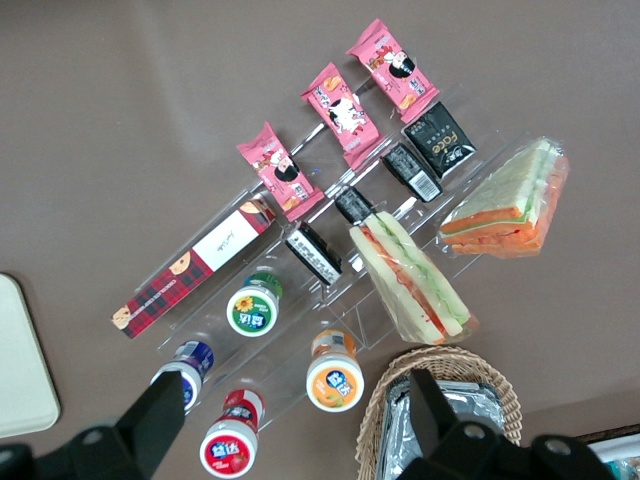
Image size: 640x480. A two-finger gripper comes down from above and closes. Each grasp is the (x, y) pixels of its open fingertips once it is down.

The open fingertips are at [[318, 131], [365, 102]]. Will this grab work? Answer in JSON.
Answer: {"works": true}

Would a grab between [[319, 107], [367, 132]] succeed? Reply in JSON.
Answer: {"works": false, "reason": "too_narrow"}

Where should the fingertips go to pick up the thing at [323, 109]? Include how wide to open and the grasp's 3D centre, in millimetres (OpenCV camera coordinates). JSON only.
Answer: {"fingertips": [[321, 134], [364, 103]], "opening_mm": 69, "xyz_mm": [25, -162, 513]}

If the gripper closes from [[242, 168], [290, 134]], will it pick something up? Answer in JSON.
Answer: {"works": true}

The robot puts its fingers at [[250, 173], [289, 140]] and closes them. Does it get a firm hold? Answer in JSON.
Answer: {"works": true}

